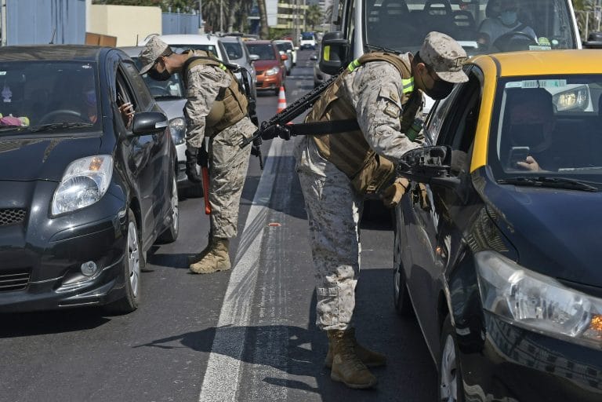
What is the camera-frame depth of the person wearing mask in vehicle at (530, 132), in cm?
483.6
